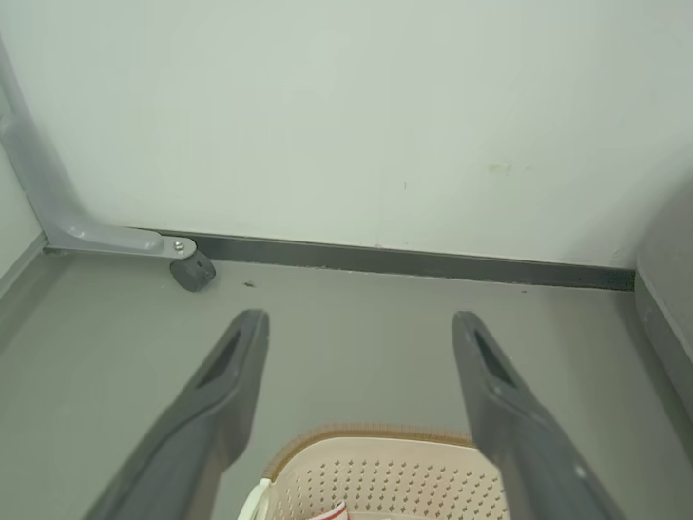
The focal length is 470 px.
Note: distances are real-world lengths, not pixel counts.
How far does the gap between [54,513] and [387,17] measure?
2.100 feet

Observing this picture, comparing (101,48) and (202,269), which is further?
(202,269)

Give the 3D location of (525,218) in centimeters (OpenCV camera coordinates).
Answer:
(26.9, -6.2, 69.9)

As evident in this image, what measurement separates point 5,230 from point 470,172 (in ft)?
2.025

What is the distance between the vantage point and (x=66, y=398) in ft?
1.817

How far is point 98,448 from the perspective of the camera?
51.0cm

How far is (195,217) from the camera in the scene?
0.717 metres

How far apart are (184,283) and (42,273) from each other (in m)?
0.202

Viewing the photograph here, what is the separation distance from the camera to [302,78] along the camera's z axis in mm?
582

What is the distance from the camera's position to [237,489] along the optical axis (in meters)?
0.464

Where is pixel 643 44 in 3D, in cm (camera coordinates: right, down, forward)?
(34.0, -24.7, 53.8)

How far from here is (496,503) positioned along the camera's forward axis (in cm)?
43.3

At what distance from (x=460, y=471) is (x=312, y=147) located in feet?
1.447

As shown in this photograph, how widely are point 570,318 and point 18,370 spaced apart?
2.626ft

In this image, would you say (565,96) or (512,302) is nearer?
(565,96)

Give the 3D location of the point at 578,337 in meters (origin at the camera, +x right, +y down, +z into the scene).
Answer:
(0.364, 0.122, 0.706)

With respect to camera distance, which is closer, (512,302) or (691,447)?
(691,447)

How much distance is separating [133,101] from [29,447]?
0.433 meters

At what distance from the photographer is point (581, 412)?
1.983ft

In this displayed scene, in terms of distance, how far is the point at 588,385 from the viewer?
2.100ft

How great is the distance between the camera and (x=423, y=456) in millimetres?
410
